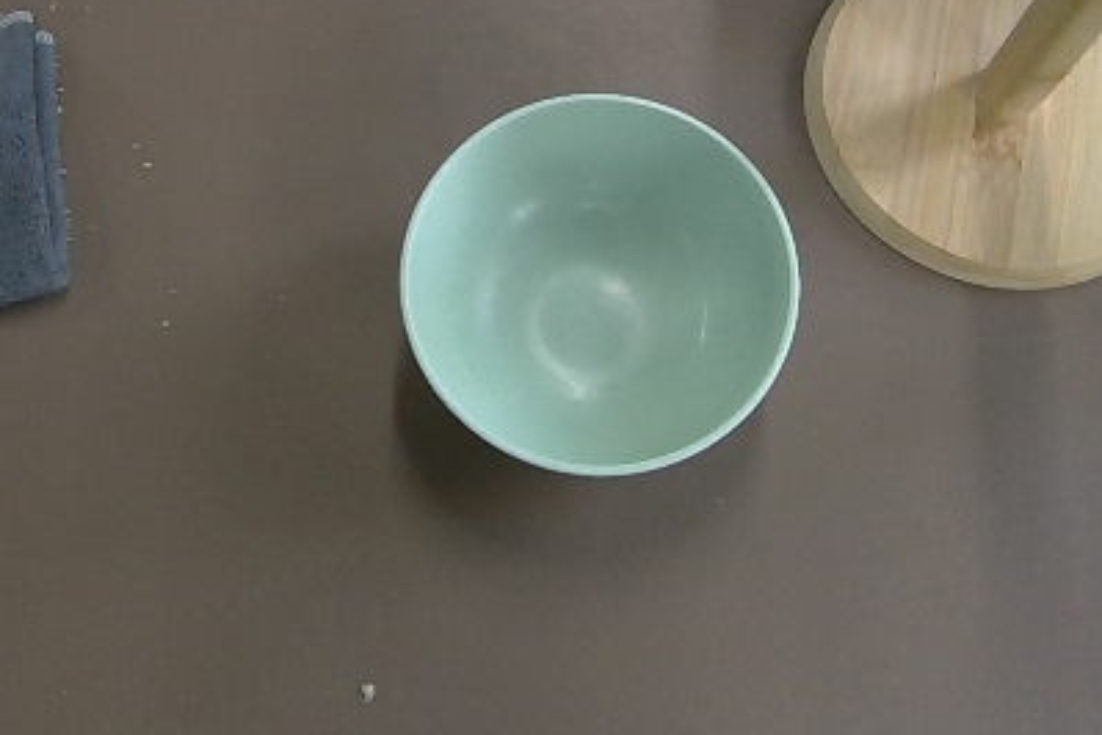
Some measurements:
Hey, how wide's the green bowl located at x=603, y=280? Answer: 13.3 cm
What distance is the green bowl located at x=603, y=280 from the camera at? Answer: 47.6 cm
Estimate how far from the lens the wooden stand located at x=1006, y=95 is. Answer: 46.7 cm
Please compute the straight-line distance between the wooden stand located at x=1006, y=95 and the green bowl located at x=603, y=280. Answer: 16.2 cm
